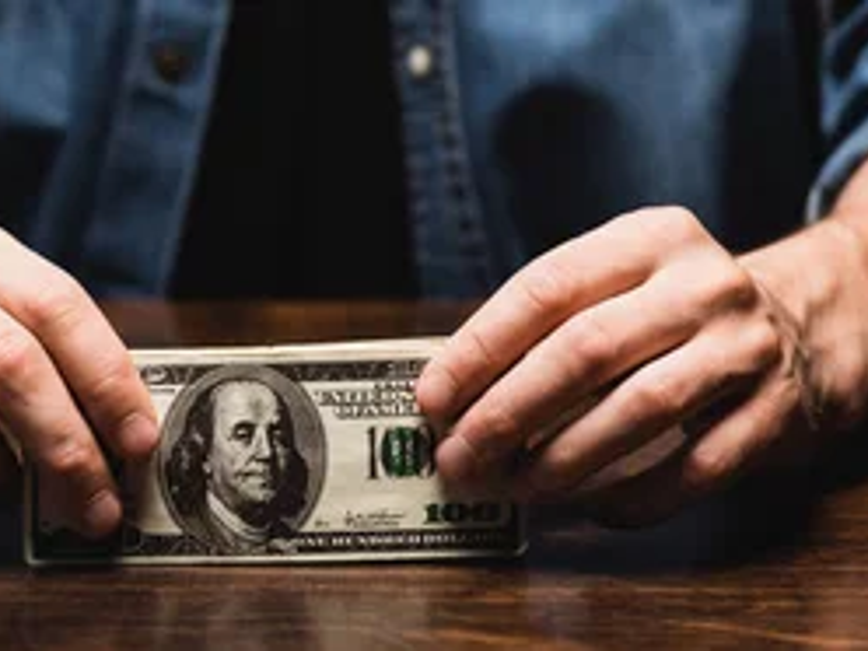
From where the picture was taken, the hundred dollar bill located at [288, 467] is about 1.325 m away.
